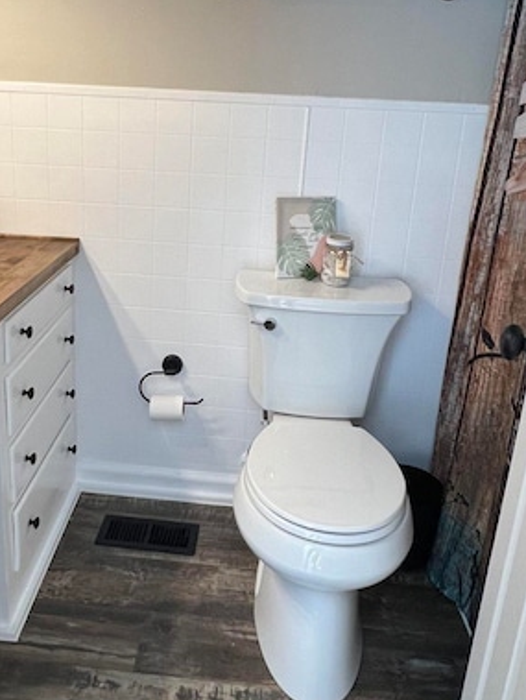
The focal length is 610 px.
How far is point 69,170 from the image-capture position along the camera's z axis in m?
1.64

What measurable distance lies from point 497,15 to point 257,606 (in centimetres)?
157

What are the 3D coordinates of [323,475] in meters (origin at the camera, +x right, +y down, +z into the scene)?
(0.12, 0.26, 1.38)

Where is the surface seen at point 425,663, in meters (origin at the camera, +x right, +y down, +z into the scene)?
(0.36, 0.71, 1.57)

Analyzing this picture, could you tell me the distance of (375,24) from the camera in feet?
4.96

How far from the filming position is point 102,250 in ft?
5.69

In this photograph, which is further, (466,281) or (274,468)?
(466,281)

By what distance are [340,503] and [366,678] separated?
0.48 metres

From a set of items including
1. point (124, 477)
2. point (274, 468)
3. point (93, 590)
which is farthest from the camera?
point (124, 477)

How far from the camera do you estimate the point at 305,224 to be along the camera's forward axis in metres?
1.68

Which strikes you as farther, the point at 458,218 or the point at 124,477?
the point at 124,477

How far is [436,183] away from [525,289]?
42cm

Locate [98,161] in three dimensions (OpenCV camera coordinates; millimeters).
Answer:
(-471, -541, 1635)

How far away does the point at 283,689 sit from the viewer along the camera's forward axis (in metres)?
1.46

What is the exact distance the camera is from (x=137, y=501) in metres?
2.00

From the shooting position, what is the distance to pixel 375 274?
175 centimetres

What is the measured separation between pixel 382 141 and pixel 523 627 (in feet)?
3.83

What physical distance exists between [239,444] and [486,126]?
115 centimetres

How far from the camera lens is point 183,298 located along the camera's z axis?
5.85 ft

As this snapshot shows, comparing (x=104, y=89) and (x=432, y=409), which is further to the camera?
(x=432, y=409)

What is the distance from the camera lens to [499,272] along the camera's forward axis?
1.54m

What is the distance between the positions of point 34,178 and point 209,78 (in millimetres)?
574

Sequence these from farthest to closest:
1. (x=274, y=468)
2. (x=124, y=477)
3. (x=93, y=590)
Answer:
(x=124, y=477) → (x=93, y=590) → (x=274, y=468)
